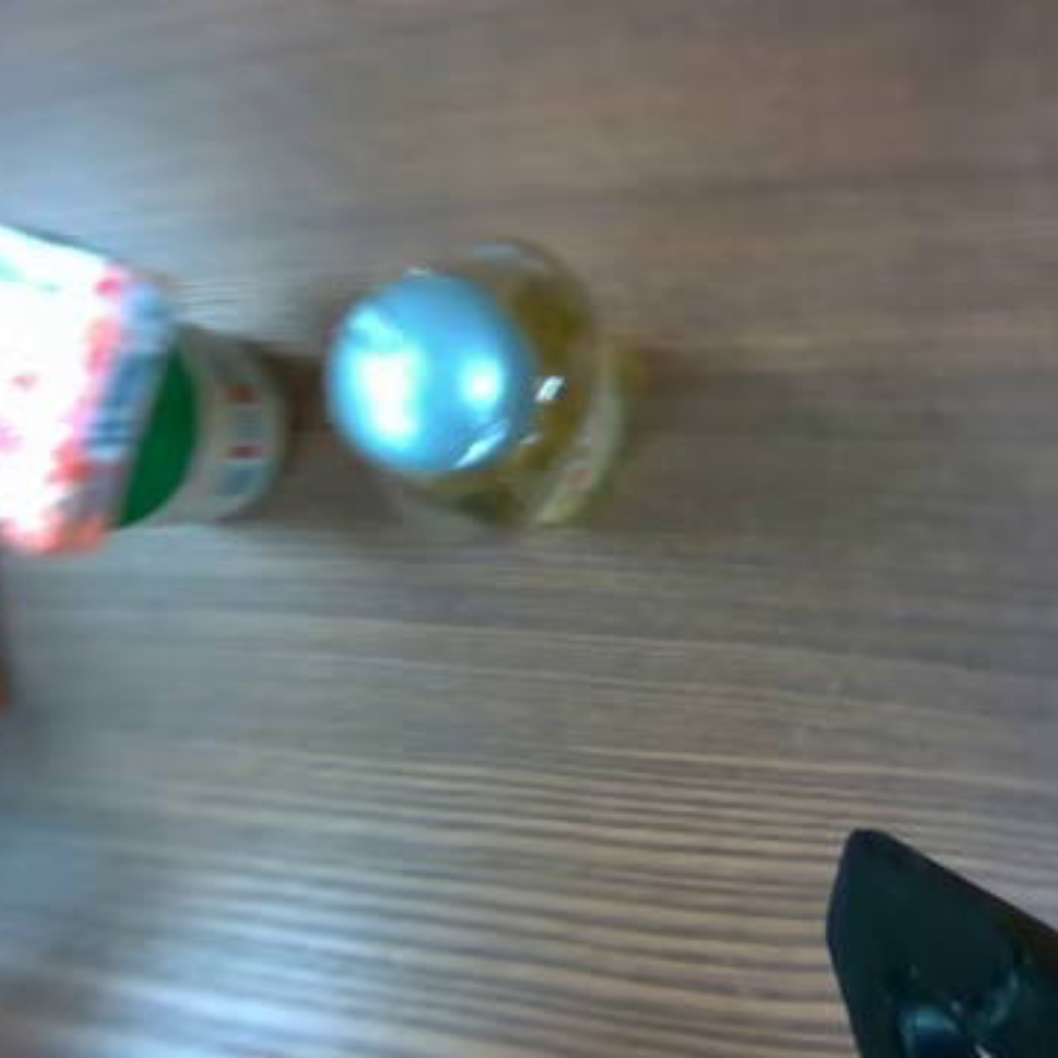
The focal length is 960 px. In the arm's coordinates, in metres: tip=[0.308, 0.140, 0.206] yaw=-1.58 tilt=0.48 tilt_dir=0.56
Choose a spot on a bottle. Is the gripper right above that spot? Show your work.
Bottle: at (477, 386)
Spot straight below the gripper: (583, 620)
Error right in the image: about -0.003 m
Error up in the image: about 0.055 m
Image right, in the arm's axes = (cos(yaw), sin(yaw)) = (cos(-1.58), sin(-1.58)) = (-0.009, -1.000)
Image up, in the arm's axes = (-sin(yaw), cos(yaw)) = (1.000, -0.009)
Move = error right * image right + error up * image up = -0.003 * (-0.009, -1.000) + 0.055 * (1.000, -0.009) = (0.055, 0.003) m
Target = tip + move = (0.308, 0.140) + (0.055, 0.003) = (0.363, 0.143) m
Length of the move = sqrt(0.055^2 + 0.003^2) = 0.055 m
Lined up (within 0.02 m)? 0.055 >= 0.02, so no
